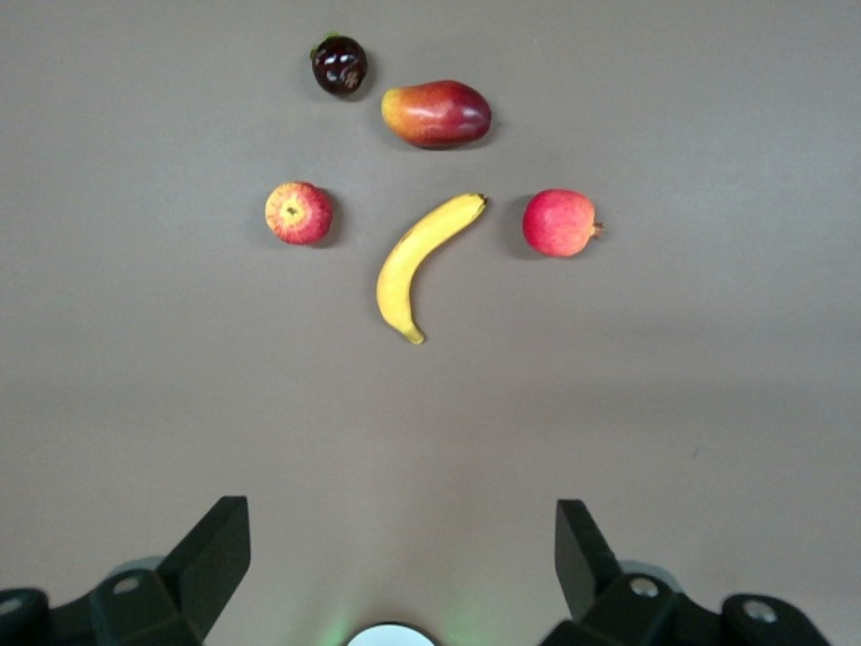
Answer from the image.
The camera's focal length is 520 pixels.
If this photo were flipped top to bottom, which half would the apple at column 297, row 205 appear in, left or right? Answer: Left.
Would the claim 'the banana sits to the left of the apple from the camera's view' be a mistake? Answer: Yes.
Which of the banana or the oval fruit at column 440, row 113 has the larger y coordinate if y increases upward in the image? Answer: The oval fruit.
